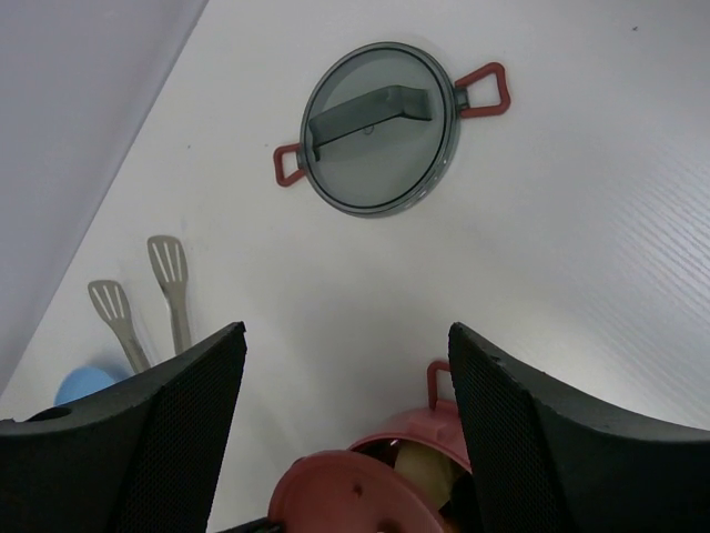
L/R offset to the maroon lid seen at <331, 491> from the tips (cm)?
left: 1.2
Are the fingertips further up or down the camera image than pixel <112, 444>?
up
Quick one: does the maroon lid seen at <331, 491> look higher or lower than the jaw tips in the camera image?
lower
